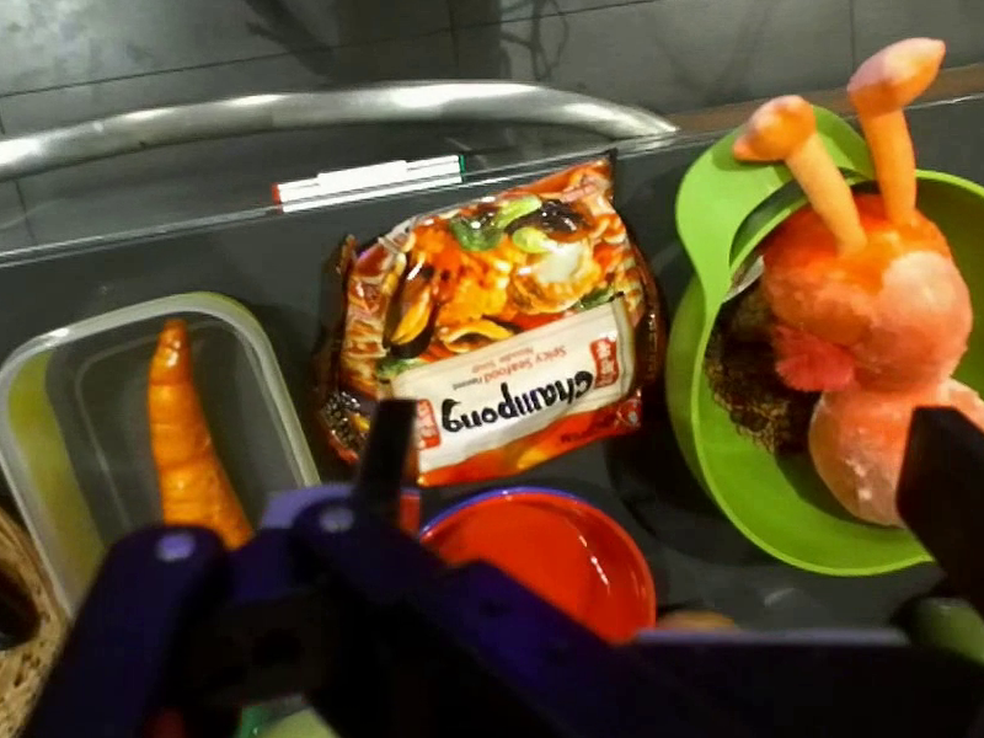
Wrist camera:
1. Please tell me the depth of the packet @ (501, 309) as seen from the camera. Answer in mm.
410 mm or so.
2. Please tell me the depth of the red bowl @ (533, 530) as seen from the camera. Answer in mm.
456 mm or so.
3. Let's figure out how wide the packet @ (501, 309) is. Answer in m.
Around 0.166 m across.
